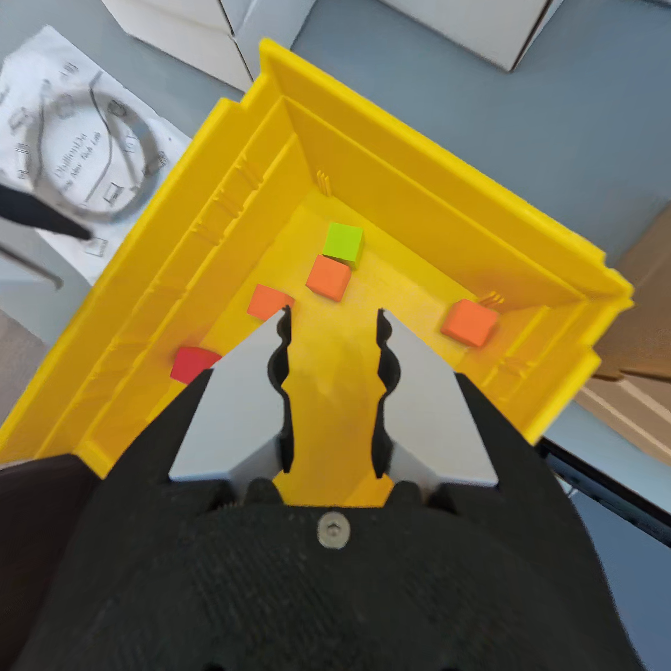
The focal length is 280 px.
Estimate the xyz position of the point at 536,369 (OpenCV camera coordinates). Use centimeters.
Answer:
(9.9, 1.7, 13.8)

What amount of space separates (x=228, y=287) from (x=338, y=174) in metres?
0.123

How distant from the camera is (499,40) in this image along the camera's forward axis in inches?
7.99

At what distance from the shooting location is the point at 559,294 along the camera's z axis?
0.149 meters

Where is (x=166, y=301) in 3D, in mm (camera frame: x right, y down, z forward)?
(-117, -23, 195)

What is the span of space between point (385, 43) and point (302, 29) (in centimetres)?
7.4

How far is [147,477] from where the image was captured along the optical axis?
6.2 cm

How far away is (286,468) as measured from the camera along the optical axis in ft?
0.259

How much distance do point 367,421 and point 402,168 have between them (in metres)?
0.178

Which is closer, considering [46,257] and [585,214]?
[585,214]

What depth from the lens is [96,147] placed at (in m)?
0.265

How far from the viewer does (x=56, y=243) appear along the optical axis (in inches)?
10.68

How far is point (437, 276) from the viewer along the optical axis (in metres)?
0.223

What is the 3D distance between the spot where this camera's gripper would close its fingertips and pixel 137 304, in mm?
128

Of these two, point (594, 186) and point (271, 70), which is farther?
point (594, 186)

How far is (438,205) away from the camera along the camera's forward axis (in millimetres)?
156

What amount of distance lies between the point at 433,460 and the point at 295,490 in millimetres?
207

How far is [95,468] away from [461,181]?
30.2 cm

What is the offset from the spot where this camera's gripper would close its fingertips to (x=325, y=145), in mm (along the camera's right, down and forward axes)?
(-7, -107, 27)

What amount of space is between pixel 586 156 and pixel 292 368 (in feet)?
0.912

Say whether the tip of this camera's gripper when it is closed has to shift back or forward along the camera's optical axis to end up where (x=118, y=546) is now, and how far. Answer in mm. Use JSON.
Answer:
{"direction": "back", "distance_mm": 102}

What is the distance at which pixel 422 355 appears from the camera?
99 millimetres

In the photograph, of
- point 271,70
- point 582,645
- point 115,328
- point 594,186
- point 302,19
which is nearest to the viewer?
point 582,645

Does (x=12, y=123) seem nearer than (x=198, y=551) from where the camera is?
No

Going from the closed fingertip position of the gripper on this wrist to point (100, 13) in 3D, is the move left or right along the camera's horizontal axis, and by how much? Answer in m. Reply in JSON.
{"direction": "left", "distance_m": 0.227}

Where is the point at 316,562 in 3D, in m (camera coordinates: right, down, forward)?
(-0.003, 0.037, 0.046)

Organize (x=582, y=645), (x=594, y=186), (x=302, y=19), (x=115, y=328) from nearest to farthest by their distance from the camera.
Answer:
1. (x=582, y=645)
2. (x=115, y=328)
3. (x=594, y=186)
4. (x=302, y=19)
